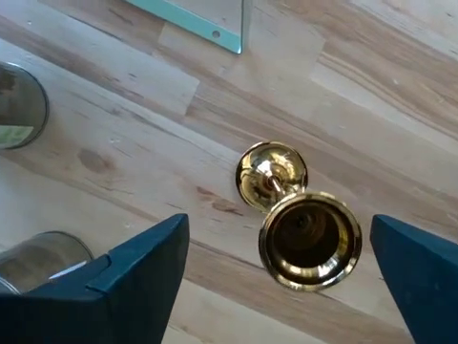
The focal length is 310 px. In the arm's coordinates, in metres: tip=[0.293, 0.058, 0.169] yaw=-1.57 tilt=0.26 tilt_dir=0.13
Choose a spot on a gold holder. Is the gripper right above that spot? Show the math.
Gold holder: at (308, 238)
Going straight down, the gripper lands at: (287, 224)
Error right in the image ≈ 0.007 m
Error up in the image ≈ -0.004 m
Image right, in the arm's axes = (cos(yaw), sin(yaw)) = (cos(-1.57), sin(-1.57)) = (0.001, -1.000)
Image up, in the arm's axes = (-sin(yaw), cos(yaw)) = (1.000, 0.001)
Move = error right · image right + error up · image up = 0.007 · (0.001, -1.000) + (-0.004) · (1.000, 0.001) = (-0.004, -0.007) m
Goal = tip + move = (0.293, 0.058) + (-0.004, -0.007) = (0.289, 0.051) m
Distance to move = √((-0.004)² + (-0.007)²) = 0.008 m
Lined up (within 0.02 m)? 0.008 < 0.02, so yes
